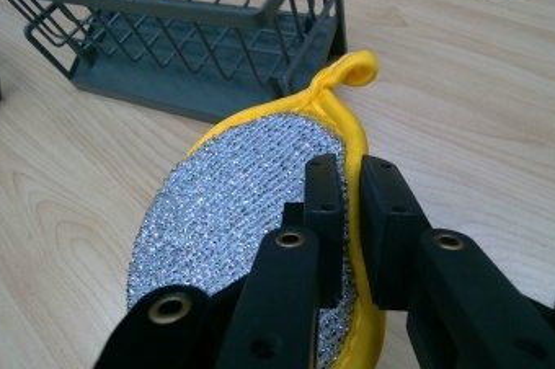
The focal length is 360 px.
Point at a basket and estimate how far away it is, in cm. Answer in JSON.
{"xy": [188, 41], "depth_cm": 29.1}
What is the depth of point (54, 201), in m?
0.260
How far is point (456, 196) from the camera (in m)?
0.210
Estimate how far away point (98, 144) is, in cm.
28.2
